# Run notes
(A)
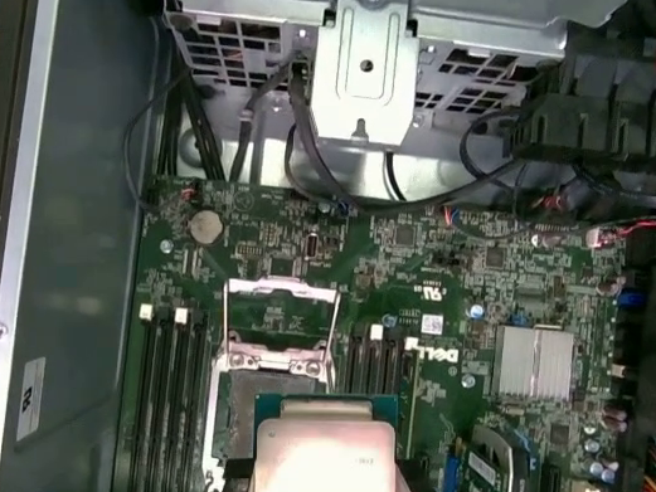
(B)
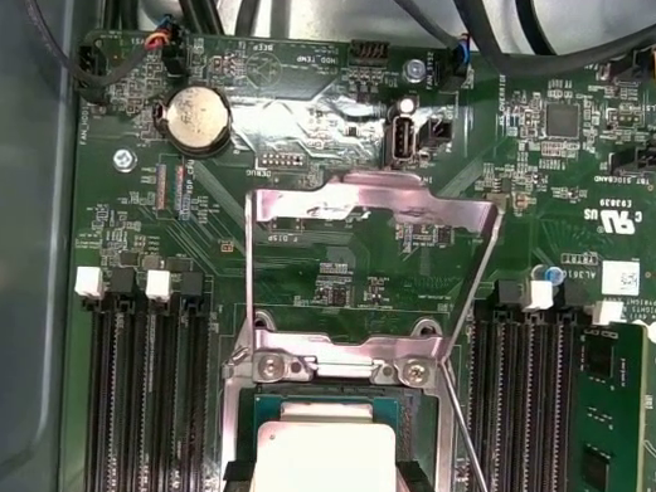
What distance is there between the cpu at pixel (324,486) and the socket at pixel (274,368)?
38mm

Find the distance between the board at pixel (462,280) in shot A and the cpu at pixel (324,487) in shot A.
199mm

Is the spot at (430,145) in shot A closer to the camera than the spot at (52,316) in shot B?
no

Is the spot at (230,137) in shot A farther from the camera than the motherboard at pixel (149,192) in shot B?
yes

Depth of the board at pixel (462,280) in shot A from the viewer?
317mm

